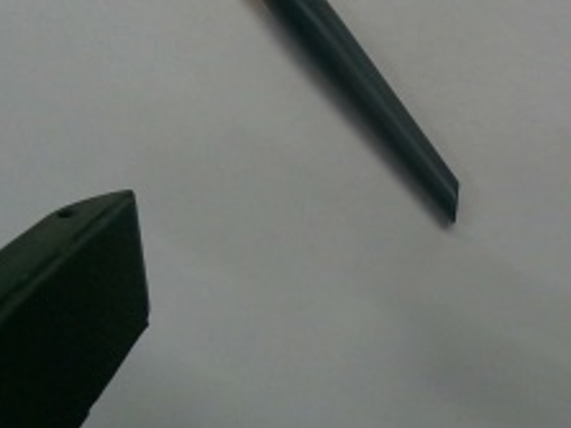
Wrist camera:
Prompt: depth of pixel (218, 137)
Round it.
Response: It's roughly 18 cm from the lens.

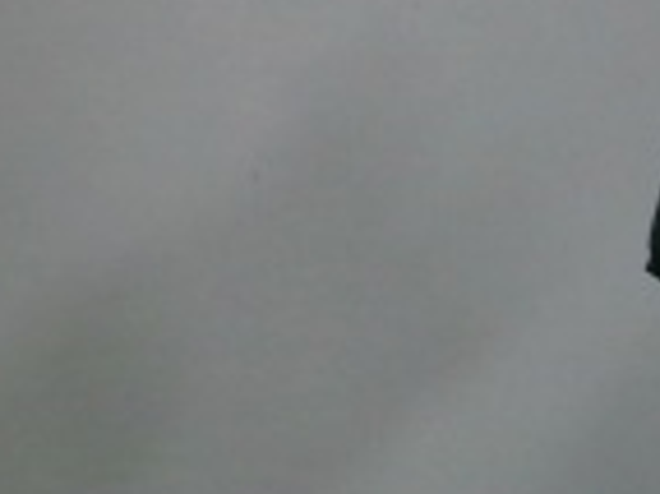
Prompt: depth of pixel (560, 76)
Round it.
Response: It's roughly 19 cm from the lens.

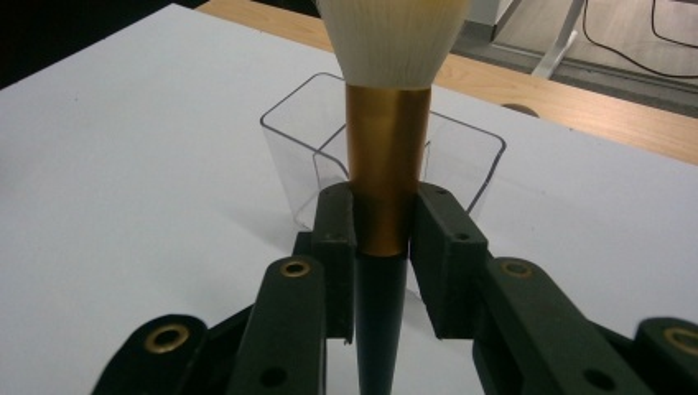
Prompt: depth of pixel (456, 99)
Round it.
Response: It's roughly 37 cm from the lens.

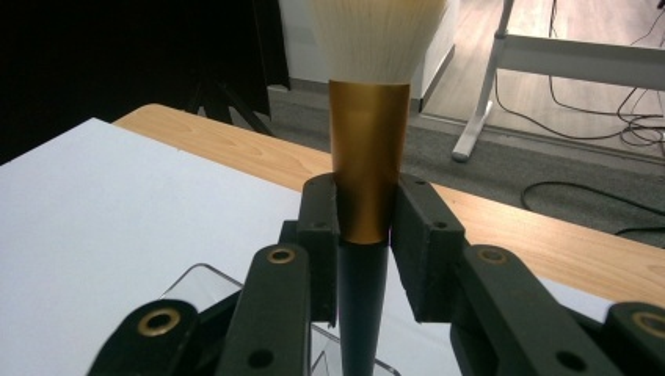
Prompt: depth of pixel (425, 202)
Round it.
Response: It's roughly 8 cm from the lens.

